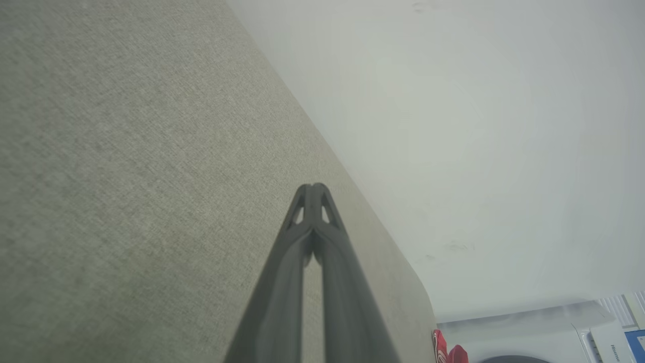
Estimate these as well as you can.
Comparing point <329, 19> with point <416, 249>, the nearer to the camera is point <329, 19>.
The picture puts point <248, 198> at a depth of 9 inches.
The range from the camera to point <226, 53> is 11 inches.
